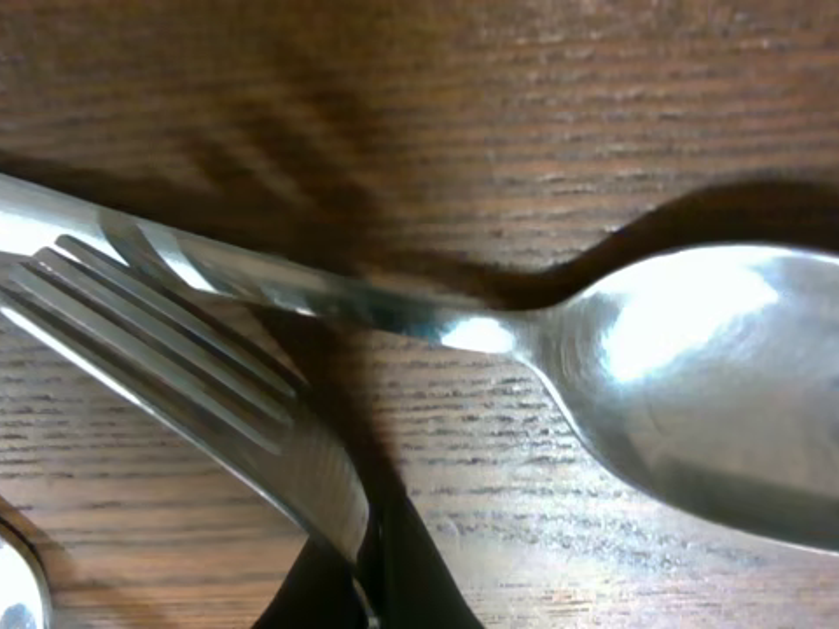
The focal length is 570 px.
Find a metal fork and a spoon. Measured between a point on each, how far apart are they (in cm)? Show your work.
Metal fork: pixel (184, 367), depth ~ 7.9 cm
Spoon: pixel (731, 366), depth ~ 7.8 cm
Gap across the image ~ 7.6 cm
Depth gap = 7.9 - 7.8 = 0.1 cm
Straight-line distance = sqrt(gap across the image**2 + depth gap**2) = sqrt(7.6**2 + 0.1**2) = 7.6 cm
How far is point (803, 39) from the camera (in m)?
0.066
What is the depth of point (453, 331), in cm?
8.0
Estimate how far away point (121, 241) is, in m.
0.074
